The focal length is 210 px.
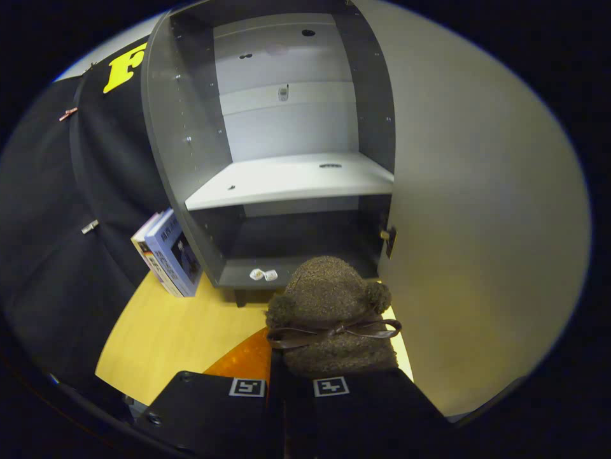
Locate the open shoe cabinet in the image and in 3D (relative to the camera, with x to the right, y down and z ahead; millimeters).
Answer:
(286,178), at (-30, -95, 331)

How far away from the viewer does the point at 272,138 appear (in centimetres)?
47.9

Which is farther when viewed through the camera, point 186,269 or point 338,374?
point 186,269

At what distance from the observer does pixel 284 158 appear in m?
0.476

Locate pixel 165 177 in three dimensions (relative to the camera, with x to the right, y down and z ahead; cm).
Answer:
(-20.1, -9.0, 24.5)

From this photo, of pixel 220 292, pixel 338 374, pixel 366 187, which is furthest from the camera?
pixel 220 292

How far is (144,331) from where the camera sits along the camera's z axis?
0.368 metres

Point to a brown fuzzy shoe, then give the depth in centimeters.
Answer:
(331, 319), 10.9 centimeters

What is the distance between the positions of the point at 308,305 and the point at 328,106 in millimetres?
508

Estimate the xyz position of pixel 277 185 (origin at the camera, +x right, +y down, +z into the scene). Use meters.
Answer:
(-0.041, -0.077, 0.308)

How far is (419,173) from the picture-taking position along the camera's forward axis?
0.212 meters

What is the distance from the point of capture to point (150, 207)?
0.569 m

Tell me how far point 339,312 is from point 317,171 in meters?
0.295

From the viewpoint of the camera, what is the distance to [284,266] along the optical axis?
0.422m

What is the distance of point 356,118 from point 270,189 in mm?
348

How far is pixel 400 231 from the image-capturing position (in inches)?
11.10

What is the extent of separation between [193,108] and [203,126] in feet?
0.183

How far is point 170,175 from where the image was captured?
0.251m
